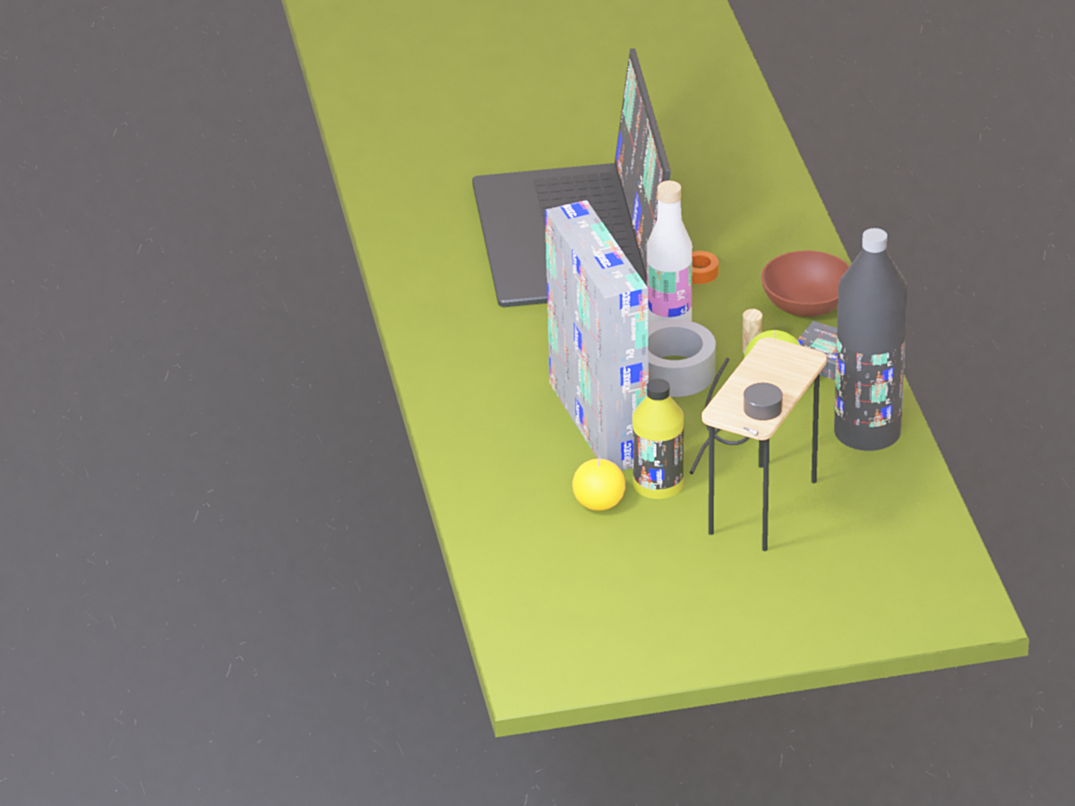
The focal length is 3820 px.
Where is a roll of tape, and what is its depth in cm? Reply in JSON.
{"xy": [682, 345], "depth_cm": 513.3}
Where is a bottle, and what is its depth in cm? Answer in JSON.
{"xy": [669, 261], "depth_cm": 509.2}
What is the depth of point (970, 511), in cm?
608.4
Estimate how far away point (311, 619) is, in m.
5.91
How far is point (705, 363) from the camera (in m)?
5.06
